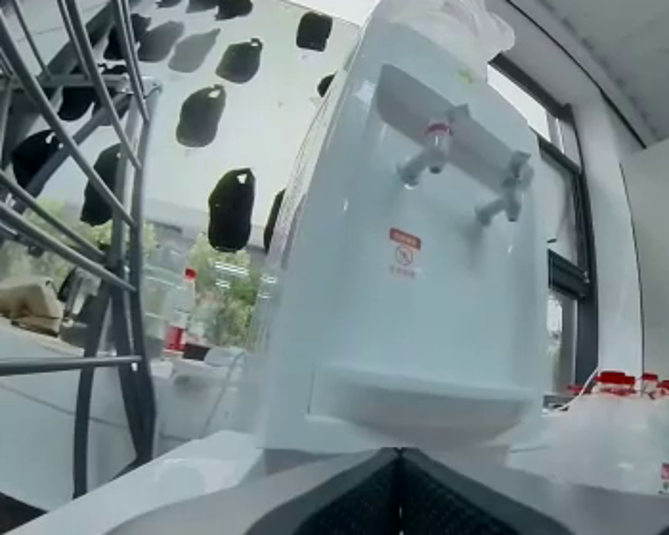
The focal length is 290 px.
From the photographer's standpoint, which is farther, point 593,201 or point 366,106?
point 593,201

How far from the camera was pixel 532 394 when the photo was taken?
233 millimetres

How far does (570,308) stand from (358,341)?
5.436 ft

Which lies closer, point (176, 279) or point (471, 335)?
point (471, 335)

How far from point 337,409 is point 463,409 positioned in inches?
4.27

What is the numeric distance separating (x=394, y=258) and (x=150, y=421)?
16.92 inches

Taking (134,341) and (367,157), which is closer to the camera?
(367,157)

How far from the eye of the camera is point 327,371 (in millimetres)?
172

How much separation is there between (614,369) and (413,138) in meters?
1.555

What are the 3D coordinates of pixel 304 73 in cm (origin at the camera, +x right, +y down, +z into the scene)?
(-13.9, -76.4, 107.3)

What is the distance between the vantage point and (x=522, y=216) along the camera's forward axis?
0.316m

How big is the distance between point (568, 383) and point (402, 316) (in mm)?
1576

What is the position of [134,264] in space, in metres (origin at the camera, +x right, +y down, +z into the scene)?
(-0.312, -0.012, 0.426)

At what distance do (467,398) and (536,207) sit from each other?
0.272 meters

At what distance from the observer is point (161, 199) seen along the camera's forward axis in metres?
0.824

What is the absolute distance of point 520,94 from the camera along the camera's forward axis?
1635 mm

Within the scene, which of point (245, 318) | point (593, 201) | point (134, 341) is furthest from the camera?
point (593, 201)

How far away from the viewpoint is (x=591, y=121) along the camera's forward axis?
1.442 metres

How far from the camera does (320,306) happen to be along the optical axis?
0.182m

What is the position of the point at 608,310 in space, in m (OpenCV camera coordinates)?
(1.410, 0.182, 1.075)

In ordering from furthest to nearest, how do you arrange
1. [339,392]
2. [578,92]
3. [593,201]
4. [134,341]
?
[578,92]
[593,201]
[134,341]
[339,392]

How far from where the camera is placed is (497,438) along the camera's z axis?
0.693 feet

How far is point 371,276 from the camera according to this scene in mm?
231
